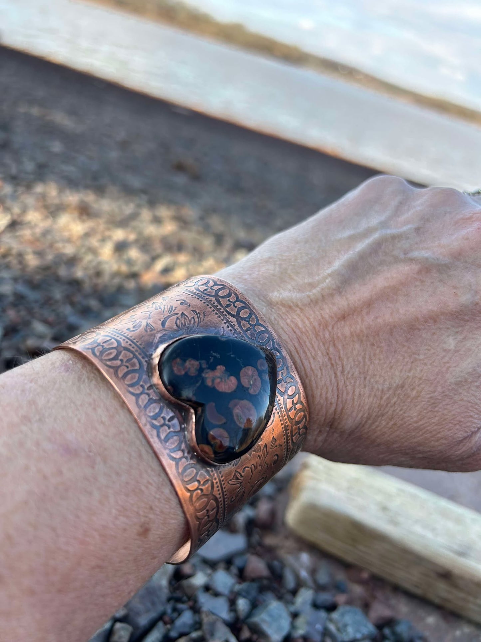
the copper cuff bracelet @ (x=204, y=395) distance from lens (centimetres):
19.5
the copper cuff bracelet @ (x=204, y=395) width (real) (centimetres):
4.7
estimated width of the heart-shaped black stone @ (x=221, y=391) (centimetres):
3.6
